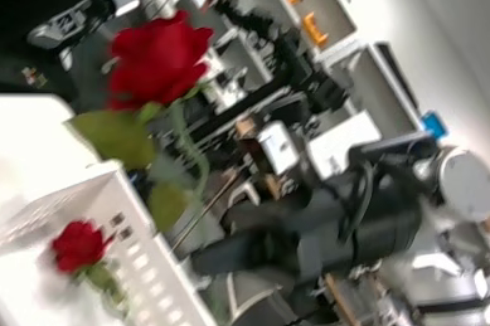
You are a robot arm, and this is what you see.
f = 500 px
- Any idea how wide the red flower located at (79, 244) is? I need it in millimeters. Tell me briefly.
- The red flower located at (79, 244) has a width of 75mm.
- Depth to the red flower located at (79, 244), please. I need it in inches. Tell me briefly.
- The range from the camera to the red flower located at (79, 244) is 26.1in.
